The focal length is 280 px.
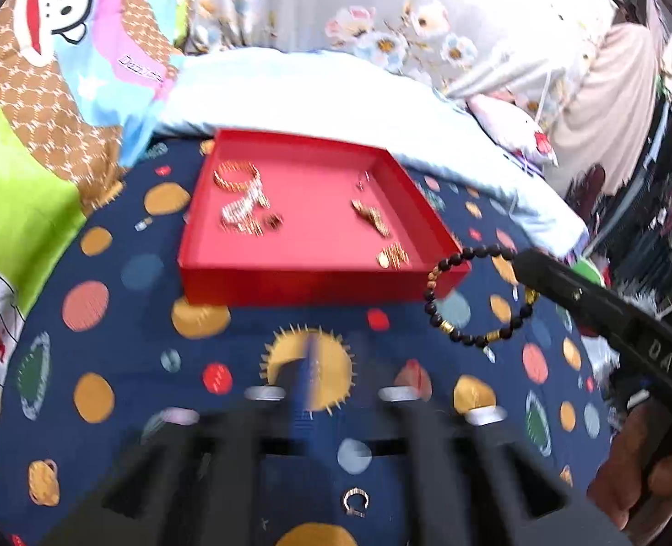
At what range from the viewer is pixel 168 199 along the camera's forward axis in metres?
0.266

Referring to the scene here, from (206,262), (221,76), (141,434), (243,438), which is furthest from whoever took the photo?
(221,76)

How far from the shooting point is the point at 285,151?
352 millimetres

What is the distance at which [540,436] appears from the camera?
0.191 m

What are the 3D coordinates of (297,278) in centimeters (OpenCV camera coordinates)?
(-2.7, 0.3, 19.4)

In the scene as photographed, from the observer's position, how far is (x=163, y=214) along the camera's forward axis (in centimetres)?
25.0

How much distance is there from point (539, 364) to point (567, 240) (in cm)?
58.5

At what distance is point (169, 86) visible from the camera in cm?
38.5

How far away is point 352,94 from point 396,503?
2.664 feet

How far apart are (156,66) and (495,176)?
773 millimetres

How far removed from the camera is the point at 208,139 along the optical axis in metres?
0.371

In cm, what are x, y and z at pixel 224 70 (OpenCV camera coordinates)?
(-29.7, -53.8, 56.4)

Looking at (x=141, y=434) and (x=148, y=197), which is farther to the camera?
(x=148, y=197)

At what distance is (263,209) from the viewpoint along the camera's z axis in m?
0.293

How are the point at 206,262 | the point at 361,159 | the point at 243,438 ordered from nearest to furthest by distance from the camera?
the point at 243,438 < the point at 206,262 < the point at 361,159

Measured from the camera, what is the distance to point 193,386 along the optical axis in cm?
16.0

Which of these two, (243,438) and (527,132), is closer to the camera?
(243,438)

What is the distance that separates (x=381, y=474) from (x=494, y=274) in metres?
0.290

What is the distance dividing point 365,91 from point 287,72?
0.810ft

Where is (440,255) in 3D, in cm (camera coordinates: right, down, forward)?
(10.9, -1.8, 28.0)

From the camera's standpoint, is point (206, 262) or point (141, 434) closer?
point (141, 434)

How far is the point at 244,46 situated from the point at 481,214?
108.7cm

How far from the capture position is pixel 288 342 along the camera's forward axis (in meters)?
0.201
